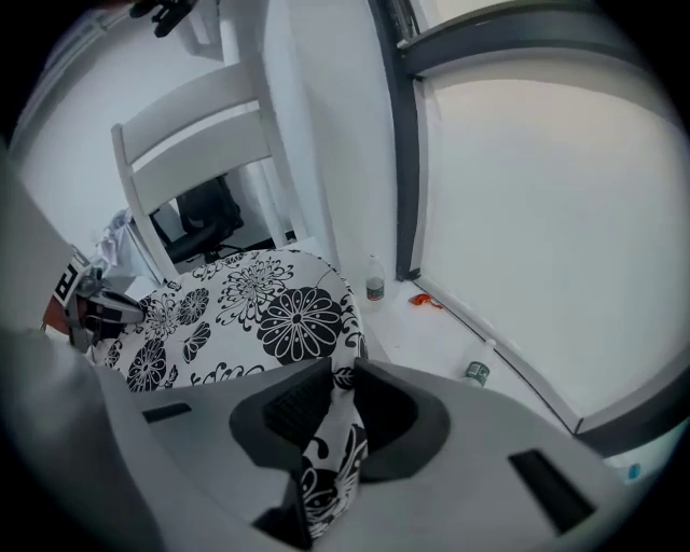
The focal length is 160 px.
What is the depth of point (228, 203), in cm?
94.5
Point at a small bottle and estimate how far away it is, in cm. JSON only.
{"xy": [374, 273], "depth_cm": 54.7}
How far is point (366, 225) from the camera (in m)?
0.53
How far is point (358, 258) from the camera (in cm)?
57.9
